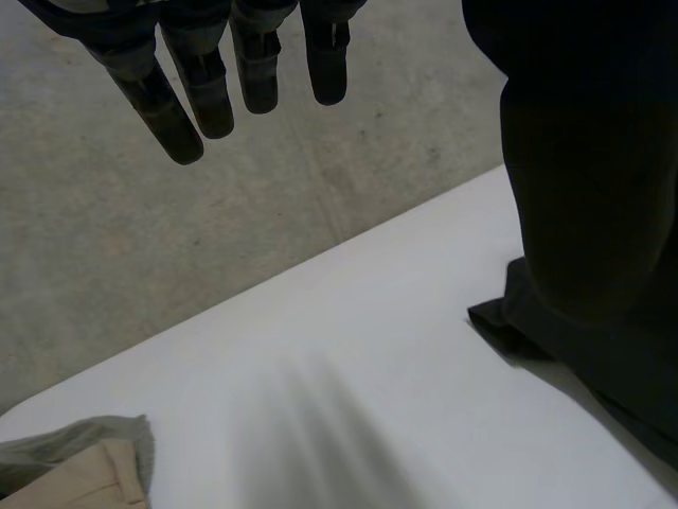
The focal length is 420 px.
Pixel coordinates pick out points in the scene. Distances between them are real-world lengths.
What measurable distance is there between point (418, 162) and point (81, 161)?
48.7cm

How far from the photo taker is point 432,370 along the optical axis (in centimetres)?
31.0

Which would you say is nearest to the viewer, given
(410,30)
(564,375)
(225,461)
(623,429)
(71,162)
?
(623,429)

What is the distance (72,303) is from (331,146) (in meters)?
0.425

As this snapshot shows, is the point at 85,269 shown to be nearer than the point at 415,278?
No

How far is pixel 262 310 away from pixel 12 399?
0.371m

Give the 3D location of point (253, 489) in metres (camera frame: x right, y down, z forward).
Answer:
(-0.057, 0.152, 0.271)

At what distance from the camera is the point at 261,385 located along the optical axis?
0.377 metres

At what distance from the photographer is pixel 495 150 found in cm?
72.8

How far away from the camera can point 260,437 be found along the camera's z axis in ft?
1.031

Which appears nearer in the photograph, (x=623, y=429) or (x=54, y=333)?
(x=623, y=429)

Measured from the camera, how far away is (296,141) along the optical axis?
23.94 inches

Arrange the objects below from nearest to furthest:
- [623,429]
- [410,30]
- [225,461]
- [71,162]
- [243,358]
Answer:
[623,429], [225,461], [243,358], [71,162], [410,30]

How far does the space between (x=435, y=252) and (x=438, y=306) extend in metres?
0.121

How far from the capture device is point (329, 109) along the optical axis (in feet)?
2.007

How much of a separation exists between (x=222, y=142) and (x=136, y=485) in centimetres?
43.2

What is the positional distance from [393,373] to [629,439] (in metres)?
0.155

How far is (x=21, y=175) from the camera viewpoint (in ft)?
1.660

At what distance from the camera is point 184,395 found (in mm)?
412

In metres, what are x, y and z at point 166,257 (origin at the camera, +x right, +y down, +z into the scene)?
(-0.247, -0.001, 0.591)

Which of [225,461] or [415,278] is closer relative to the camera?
[225,461]

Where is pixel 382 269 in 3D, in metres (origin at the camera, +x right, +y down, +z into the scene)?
(0.052, 0.014, 0.505)

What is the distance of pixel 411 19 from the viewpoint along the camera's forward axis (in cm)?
61.6
